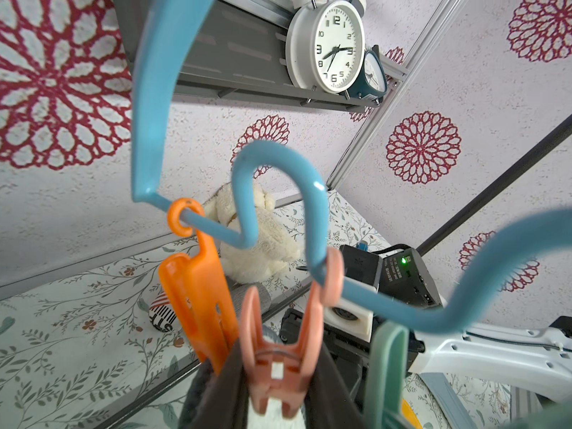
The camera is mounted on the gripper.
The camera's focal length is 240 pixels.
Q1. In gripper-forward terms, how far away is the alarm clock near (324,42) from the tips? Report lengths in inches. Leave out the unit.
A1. 13.1

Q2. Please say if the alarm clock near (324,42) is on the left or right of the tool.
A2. right

